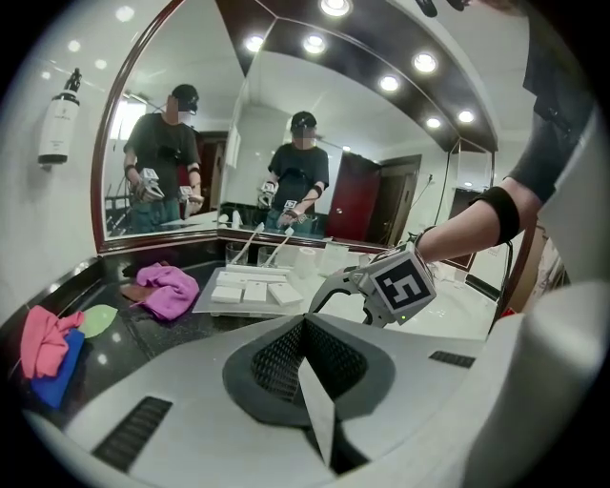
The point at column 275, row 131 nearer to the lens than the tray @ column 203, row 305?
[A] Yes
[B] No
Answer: [B]
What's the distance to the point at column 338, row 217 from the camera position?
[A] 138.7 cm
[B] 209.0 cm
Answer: [B]
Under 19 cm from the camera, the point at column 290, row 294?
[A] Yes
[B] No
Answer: [B]
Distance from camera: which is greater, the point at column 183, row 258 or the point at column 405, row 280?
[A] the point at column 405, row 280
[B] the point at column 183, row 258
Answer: [B]
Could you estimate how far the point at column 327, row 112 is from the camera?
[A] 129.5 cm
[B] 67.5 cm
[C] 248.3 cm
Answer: [A]
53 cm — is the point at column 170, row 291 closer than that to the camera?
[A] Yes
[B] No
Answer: [A]
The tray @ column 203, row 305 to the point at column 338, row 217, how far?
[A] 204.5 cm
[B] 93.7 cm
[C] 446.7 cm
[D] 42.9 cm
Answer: [A]
